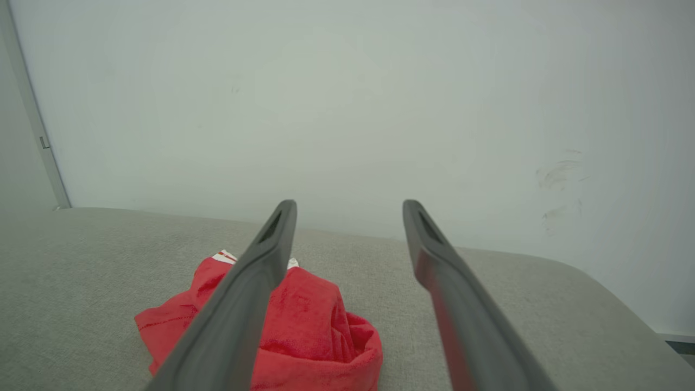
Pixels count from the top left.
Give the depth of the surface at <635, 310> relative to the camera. 63 centimeters
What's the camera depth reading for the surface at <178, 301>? 27 centimeters
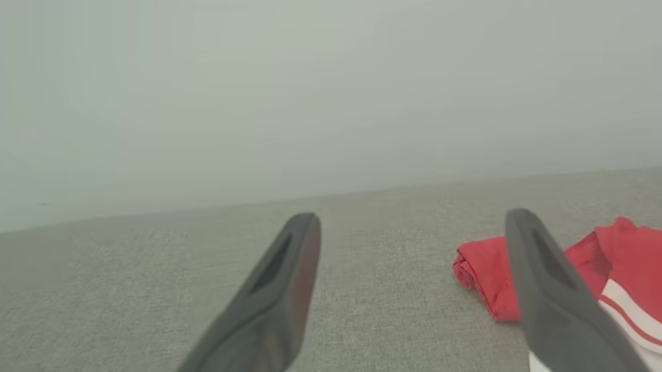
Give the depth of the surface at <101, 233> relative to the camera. 46 centimeters
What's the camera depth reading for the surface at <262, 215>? 45 centimeters
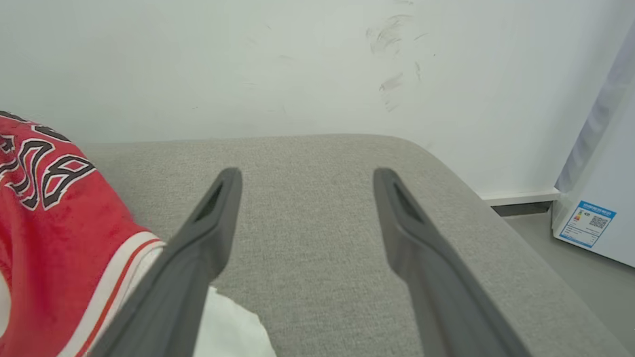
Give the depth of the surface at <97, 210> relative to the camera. 24 centimeters
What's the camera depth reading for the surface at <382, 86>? 64 centimeters
